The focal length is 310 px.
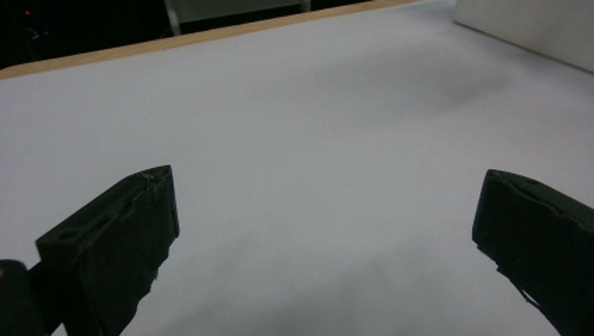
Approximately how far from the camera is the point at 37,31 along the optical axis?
1411mm

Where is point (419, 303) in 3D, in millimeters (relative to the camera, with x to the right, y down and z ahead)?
(60, 66, 148)

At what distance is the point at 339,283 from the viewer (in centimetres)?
15.6

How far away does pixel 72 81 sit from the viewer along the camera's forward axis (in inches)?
12.43

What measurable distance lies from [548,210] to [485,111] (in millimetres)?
239

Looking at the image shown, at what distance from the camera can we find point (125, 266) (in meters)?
0.067

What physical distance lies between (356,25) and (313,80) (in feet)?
0.581

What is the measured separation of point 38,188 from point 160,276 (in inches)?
4.78

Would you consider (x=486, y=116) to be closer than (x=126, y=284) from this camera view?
No

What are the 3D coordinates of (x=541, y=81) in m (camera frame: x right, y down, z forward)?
(0.251, -0.089, 0.310)

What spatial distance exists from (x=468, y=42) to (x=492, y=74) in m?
0.090

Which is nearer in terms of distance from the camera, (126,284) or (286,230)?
(126,284)

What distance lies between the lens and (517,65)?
33.6 cm

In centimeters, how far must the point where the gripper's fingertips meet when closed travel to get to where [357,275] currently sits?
7.0

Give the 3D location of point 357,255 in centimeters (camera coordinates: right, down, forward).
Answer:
(3.3, 4.8, 16.7)

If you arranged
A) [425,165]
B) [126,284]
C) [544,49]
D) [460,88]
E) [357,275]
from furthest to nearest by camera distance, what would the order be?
1. [544,49]
2. [460,88]
3. [425,165]
4. [357,275]
5. [126,284]

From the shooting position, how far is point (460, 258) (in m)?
0.166

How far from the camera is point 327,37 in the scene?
0.400 metres

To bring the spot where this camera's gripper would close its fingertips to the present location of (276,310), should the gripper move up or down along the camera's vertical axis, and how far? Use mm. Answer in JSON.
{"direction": "down", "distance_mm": 61}

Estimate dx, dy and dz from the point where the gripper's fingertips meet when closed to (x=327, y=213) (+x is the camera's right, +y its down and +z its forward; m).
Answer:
(0.009, 0.020, 0.075)

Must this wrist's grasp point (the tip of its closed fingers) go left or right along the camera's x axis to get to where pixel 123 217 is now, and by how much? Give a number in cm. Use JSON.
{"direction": "left", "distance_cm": 4.8}

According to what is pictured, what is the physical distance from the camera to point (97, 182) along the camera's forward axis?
20.8cm

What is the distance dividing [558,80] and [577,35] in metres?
0.054

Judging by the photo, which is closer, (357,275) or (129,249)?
(129,249)

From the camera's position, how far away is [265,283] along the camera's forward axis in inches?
6.13

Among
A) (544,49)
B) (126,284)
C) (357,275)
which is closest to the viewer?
(126,284)

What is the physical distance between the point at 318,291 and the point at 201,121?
177mm
